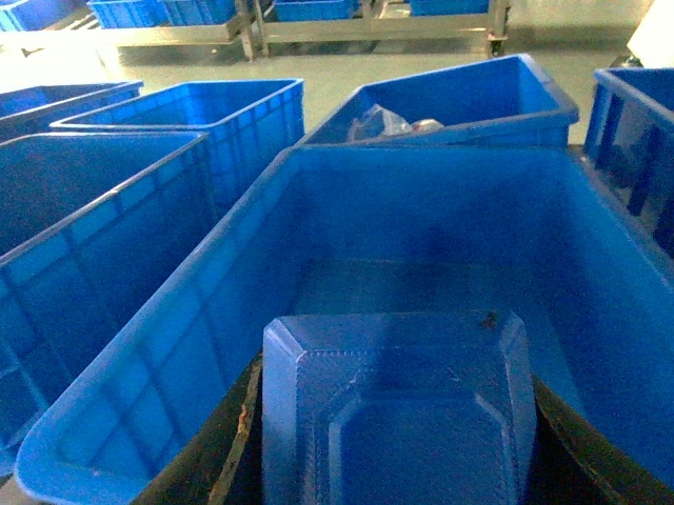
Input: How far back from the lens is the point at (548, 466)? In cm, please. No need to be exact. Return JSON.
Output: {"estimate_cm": 7}
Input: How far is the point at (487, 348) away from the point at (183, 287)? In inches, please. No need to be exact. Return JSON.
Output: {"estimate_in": 10}
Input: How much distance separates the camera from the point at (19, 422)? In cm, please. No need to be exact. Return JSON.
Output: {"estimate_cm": 34}
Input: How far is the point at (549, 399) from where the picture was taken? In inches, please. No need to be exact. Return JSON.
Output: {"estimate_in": 3}
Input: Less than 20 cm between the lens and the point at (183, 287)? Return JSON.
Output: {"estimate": false}
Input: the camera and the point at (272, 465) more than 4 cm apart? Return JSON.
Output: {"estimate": true}
